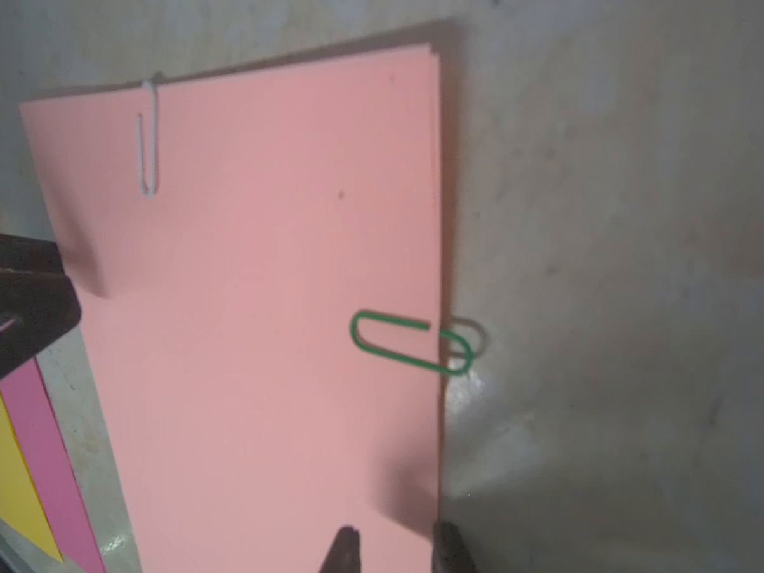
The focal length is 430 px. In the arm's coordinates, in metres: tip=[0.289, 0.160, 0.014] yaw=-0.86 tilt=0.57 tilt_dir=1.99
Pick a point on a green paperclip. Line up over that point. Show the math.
Green paperclip: at (410, 342)
Going straight down, the gripper lands at: (403, 533)
Offset right in the picture ~ 0.002 m
Offset up in the picture ~ 0.044 m
Picture right, in the arm's axes = (cos(yaw), sin(yaw)) = (cos(-0.86), sin(-0.86)) = (0.652, -0.758)
Picture up, in the arm's axes = (-sin(yaw), cos(yaw)) = (0.758, 0.652)
Move = offset right * picture right + offset up * picture up = 0.002 * (0.652, -0.758) + 0.044 * (0.758, 0.652) = (0.035, 0.027) m
Target = tip + move = (0.289, 0.160) + (0.035, 0.027) = (0.324, 0.187) m
Length of the move = sqrt(0.035**2 + 0.027**2) = 0.044 m
Lined up before the move (within 0.02 m)? 0.044 >= 0.02, so no
